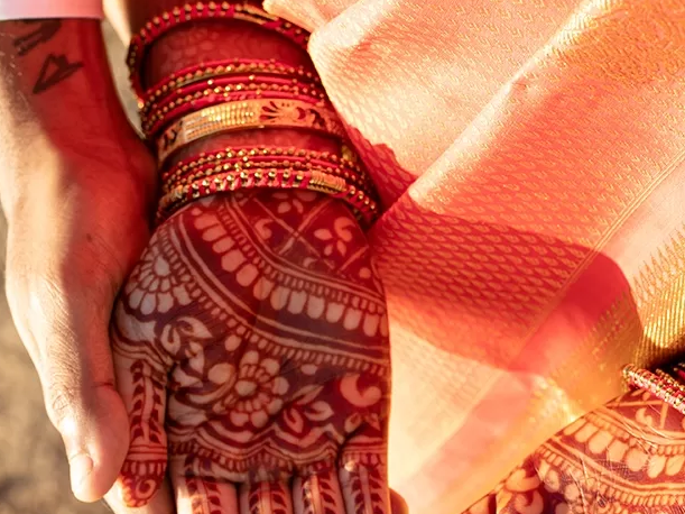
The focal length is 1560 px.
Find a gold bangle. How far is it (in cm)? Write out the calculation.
Location: (247, 121)
Endpoints: (154, 140), (334, 110)
Size in pixels = √((334 − 154)² + (140 − 110)²) = 182 px
True size ≈ 6.0 cm
Depth = focal length × true size / size in pixels = 1560 × 6.0 / 182 = 51.4 cm
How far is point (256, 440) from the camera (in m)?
0.503
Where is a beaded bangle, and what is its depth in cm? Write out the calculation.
Location: (276, 182)
Endpoints: (168, 191), (364, 191)
Size in pixels = 364 − 168 = 196 px
True size ≈ 6.4 cm
Depth = focal length × true size / size in pixels = 1560 × 6.4 / 196 = 50.9 cm
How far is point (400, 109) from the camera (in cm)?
48.0
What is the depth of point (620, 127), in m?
0.441
